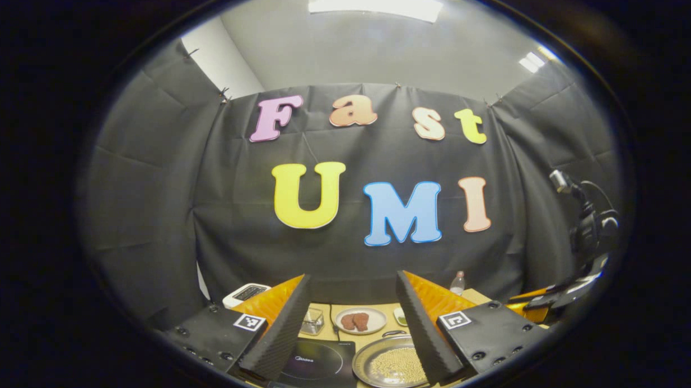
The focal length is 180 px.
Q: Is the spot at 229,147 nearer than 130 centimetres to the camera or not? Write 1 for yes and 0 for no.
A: 1
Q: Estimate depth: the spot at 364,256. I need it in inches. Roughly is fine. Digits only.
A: 30
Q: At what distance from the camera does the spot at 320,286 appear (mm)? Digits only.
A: 747
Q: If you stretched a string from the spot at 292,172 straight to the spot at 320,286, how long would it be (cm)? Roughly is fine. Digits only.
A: 65
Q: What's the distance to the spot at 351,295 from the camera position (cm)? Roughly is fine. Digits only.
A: 74
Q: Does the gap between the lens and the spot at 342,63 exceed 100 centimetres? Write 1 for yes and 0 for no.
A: 1
